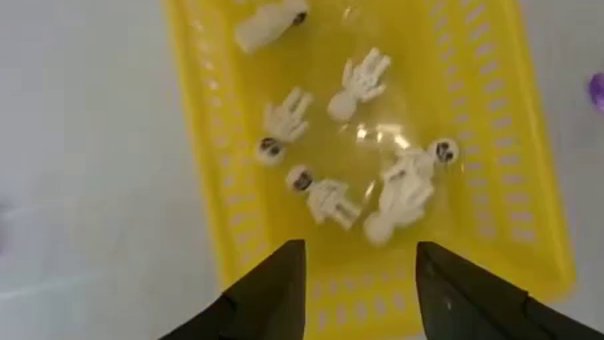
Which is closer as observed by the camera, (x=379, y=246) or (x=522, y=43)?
(x=522, y=43)

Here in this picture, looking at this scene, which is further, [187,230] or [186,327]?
[187,230]

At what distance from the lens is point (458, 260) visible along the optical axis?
90mm

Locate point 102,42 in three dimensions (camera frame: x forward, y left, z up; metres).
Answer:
(0.198, 0.089, 0.057)

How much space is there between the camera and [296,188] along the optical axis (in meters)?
0.181

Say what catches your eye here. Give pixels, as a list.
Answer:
- small square yellow mesh basket [500,140]

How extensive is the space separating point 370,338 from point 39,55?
7.25 inches

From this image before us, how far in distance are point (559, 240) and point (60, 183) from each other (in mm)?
200

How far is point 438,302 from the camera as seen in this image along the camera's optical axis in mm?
88

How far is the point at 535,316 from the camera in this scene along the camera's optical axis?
0.064 meters

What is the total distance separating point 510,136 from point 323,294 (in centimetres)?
9.1

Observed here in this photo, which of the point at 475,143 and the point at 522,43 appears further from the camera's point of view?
the point at 475,143

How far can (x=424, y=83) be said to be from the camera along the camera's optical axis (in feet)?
0.623

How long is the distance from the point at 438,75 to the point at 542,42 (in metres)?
0.056

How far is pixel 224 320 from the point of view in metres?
0.065

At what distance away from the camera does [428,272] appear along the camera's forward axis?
0.306 ft

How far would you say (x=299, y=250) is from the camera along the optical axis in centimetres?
9.8

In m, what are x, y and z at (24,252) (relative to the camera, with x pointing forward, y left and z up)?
(0.193, 0.121, -0.036)
